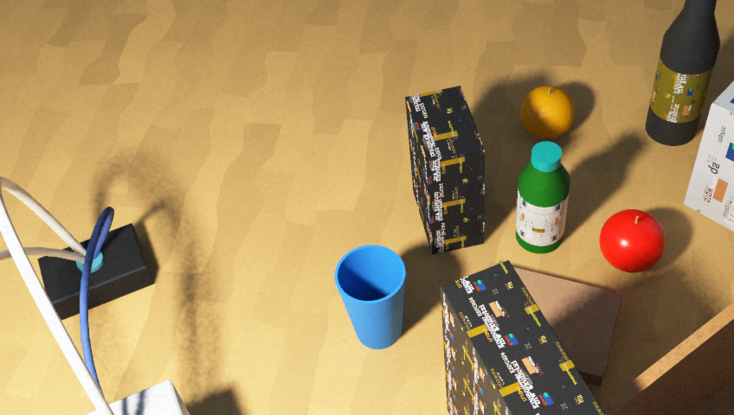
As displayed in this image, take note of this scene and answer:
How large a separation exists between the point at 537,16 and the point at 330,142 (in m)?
0.353

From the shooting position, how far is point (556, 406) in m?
0.653

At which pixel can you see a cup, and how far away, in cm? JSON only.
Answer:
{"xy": [373, 283], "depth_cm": 94.1}

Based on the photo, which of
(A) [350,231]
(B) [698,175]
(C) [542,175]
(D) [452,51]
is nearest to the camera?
(C) [542,175]

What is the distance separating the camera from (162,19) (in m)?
1.326

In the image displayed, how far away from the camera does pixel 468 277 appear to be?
0.730 m

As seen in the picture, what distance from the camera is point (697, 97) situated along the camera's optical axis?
3.356 feet

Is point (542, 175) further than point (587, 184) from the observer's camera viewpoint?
No

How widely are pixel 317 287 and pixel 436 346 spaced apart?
0.151 metres

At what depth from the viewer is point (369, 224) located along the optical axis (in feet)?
3.454

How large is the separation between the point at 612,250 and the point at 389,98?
374mm

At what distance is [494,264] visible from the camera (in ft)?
3.204

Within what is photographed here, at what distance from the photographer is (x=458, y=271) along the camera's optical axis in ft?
3.281

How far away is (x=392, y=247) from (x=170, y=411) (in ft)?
1.115

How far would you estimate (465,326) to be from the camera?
2.304 feet

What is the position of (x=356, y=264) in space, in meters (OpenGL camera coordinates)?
(-0.011, -0.057, -0.913)

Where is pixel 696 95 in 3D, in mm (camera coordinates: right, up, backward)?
(369, 126, -1020)

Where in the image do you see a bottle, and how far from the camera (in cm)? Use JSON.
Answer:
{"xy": [542, 200], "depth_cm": 93.2}

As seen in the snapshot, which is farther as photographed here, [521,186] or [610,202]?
[610,202]
